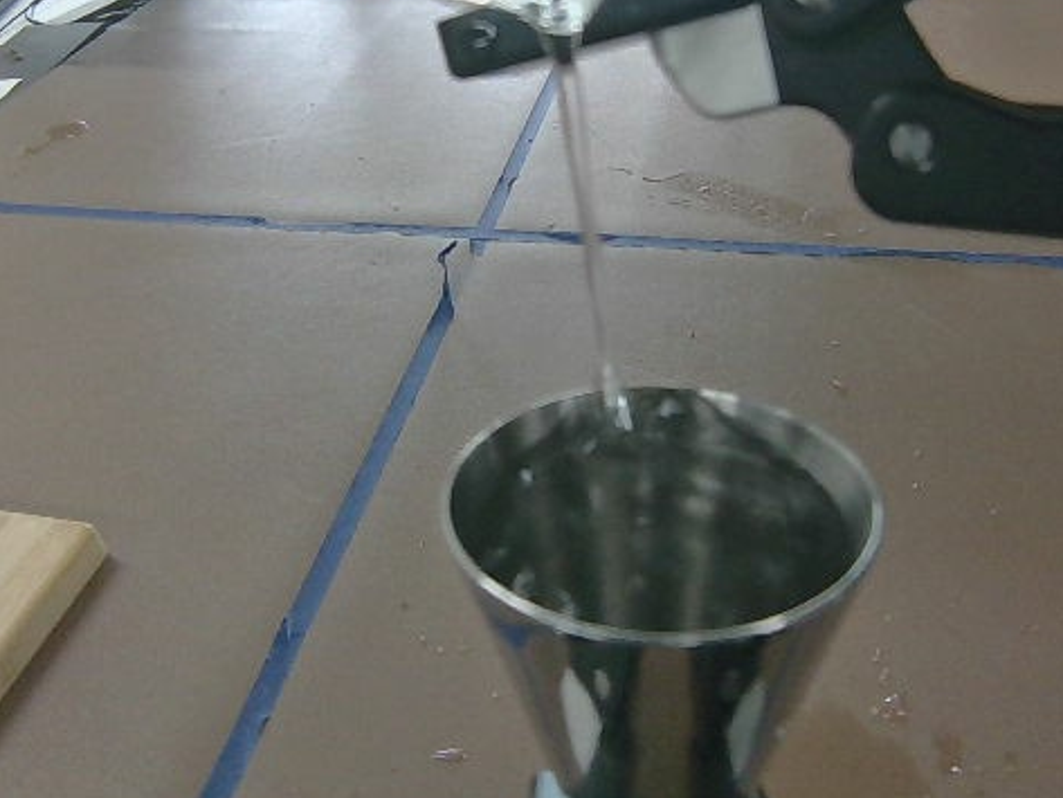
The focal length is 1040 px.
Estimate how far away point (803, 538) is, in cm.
14.4
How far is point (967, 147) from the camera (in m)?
0.11
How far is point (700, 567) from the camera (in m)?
0.15
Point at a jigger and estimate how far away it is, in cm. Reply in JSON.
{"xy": [664, 569], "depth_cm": 15.4}
